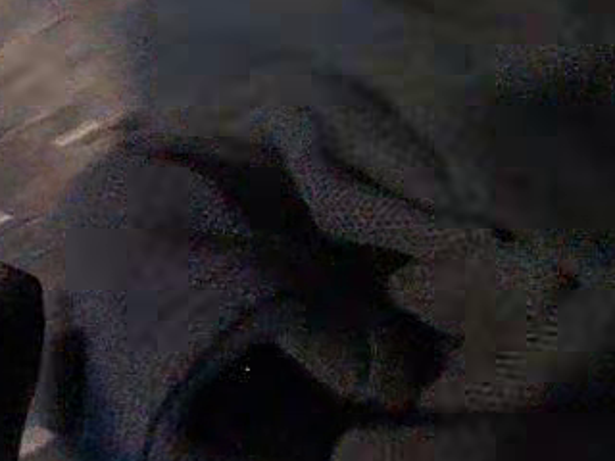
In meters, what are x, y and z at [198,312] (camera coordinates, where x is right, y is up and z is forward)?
(-0.013, -0.010, 0.091)

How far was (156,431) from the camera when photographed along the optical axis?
0.09m

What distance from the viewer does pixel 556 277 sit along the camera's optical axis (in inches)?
3.55

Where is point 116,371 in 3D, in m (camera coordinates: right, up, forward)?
(-0.023, -0.017, 0.090)

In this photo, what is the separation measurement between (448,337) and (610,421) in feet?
0.06

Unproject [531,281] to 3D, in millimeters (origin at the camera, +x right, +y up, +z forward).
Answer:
(24, -6, 90)

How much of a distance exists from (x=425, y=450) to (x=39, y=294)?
0.148 feet

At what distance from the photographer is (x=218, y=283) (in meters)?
0.09

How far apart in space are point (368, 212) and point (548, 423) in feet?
0.11

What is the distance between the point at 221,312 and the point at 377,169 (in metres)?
0.03

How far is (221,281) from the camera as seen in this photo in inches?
3.71

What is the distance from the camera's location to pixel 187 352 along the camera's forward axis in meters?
0.09

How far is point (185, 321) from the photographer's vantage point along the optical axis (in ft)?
0.30

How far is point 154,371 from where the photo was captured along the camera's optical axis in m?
0.09

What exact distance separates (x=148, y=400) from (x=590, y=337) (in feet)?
0.16

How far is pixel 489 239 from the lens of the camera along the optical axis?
0.315ft

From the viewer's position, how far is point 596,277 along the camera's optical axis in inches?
3.54
